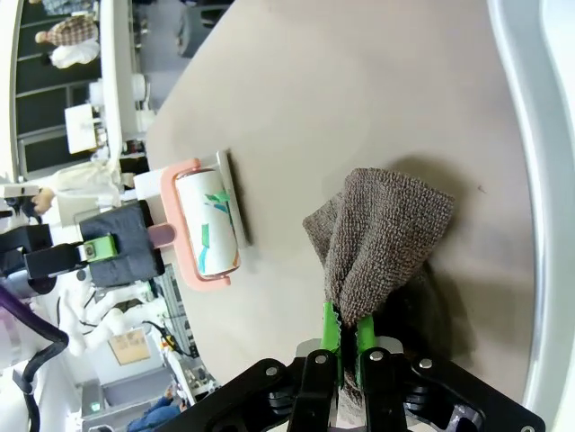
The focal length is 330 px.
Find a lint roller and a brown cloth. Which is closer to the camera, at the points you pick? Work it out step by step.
Lint roller: at (199, 197), depth ≈ 30.3 cm
Brown cloth: at (374, 234), depth ≈ 12.4 cm
Depths: 12.4 < 30.3
Closer: brown cloth
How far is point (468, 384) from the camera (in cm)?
7.4
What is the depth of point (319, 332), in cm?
26.7
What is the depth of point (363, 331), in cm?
11.3
